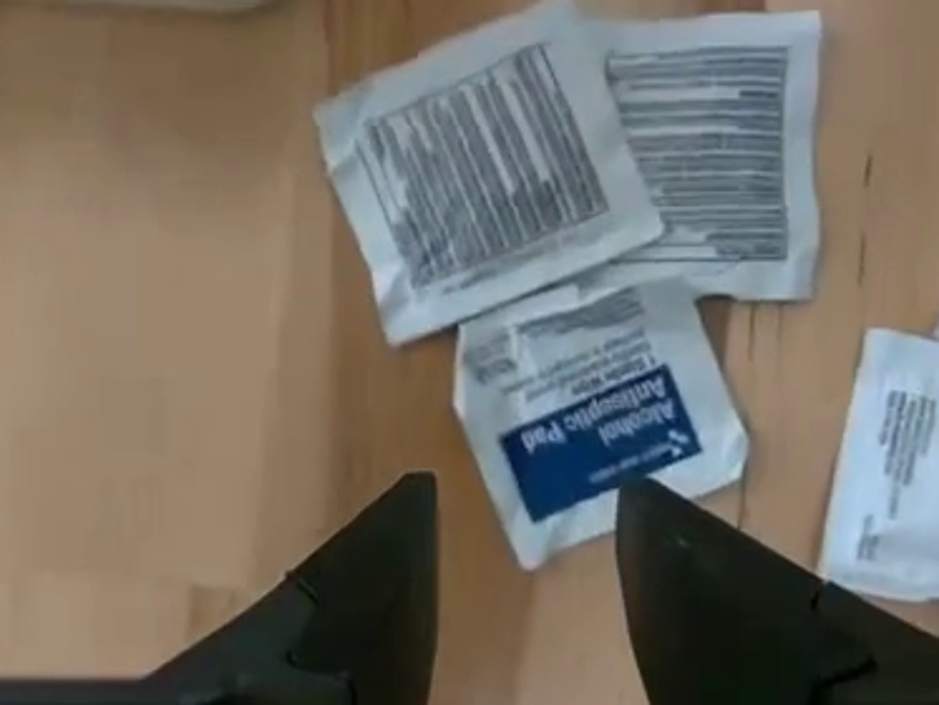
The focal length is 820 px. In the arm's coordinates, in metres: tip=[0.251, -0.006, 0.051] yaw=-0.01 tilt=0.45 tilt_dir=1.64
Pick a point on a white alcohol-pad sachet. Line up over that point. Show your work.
White alcohol-pad sachet: at (477, 154)
Going straight down, the gripper lands at: (526, 508)
Offset right in the picture: about -0.010 m
Offset up in the picture: about 0.068 m
Picture right, in the arm's axes = (cos(yaw), sin(yaw)) = (cos(-0.01), sin(-0.01)) = (1.000, -0.010)
Picture up, in the arm's axes = (-sin(yaw), cos(yaw)) = (0.010, 1.000)
Move = offset right * picture right + offset up * picture up = -0.010 * (1.000, -0.010) + 0.068 * (0.010, 1.000) = (-0.009, 0.068) m
New position = tip + move = (0.251, -0.006) + (-0.009, 0.068) = (0.242, 0.062) m
Distance to move = sqrt((-0.009)^2 + 0.068^2) = 0.069 m
Already lined up (within 0.02 m)? 0.069 >= 0.02, so no
